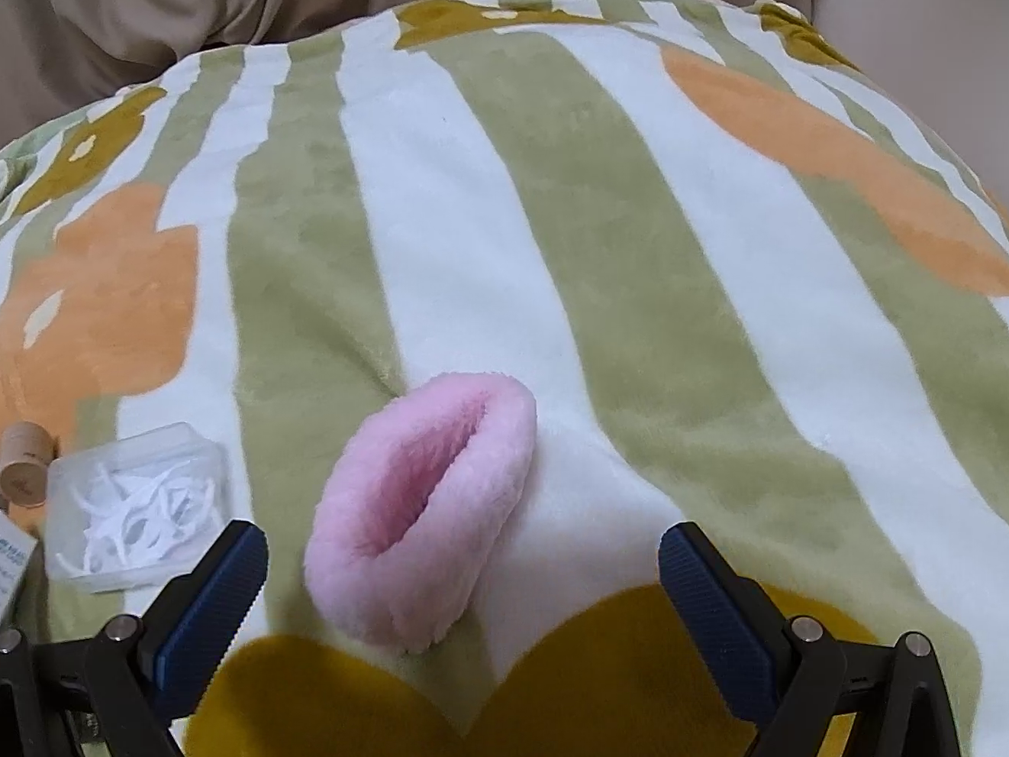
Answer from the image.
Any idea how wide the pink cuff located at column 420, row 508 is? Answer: Approximately 5 cm
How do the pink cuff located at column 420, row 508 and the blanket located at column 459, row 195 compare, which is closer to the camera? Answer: The pink cuff
